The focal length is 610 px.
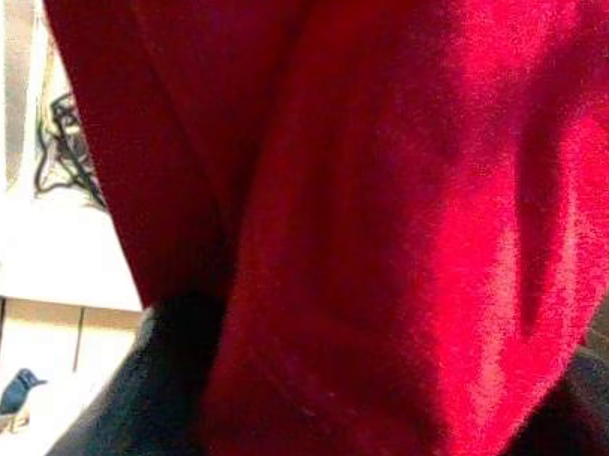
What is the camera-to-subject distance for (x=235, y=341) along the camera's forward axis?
0.210 ft

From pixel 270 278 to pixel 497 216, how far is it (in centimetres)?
2.3

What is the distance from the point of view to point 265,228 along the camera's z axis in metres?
0.06

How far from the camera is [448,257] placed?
2.21 inches

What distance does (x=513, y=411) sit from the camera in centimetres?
6.0

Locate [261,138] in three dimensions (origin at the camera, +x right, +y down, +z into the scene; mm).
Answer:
(-5, -10, 67)

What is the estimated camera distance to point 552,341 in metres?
0.06

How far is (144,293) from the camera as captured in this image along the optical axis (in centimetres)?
8.7

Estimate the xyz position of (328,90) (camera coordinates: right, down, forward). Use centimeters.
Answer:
(0.2, -1.3, 5.9)

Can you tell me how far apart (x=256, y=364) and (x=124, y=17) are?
41 mm

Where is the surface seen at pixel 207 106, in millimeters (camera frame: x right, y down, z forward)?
(-11, -13, 68)

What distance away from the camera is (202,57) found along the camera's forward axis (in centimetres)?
6.5

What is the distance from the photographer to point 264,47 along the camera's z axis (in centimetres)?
6.5

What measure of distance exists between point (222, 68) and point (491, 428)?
0.150ft

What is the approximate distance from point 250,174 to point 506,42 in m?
0.03

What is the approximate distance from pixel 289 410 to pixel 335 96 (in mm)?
31

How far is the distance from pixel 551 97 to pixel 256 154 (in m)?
0.03

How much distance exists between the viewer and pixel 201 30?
64 mm
